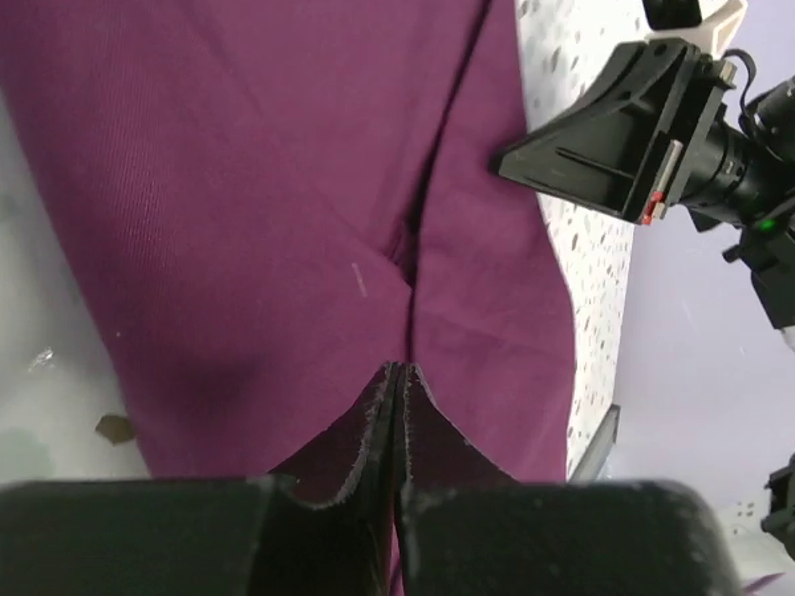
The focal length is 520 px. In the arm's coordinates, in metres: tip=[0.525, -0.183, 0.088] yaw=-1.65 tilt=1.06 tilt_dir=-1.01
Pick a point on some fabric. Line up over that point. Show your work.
Fabric: at (259, 138)
Where the gripper would land: (272, 325)
Offset right in the picture ≈ 0.008 m (measured parallel to the ground, though from here the point appears left of the landing spot)
Offset up in the picture ≈ 0.062 m
Picture right, in the arm's axes = (cos(yaw), sin(yaw)) = (cos(-1.65), sin(-1.65)) = (-0.079, -0.997)
Picture up, in the arm's axes = (-sin(yaw), cos(yaw)) = (0.997, -0.079)
Move = offset right · picture right + offset up · picture up = 0.008 · (-0.079, -0.997) + 0.062 · (0.997, -0.079) = (0.061, -0.013) m
Target = tip + move = (0.525, -0.183) + (0.061, -0.013) = (0.586, -0.196) m
Distance to move = √(0.061² + (-0.013)²) = 0.062 m
Lined up before the move (within 0.02 m)? 0.062 ≥ 0.02, so no
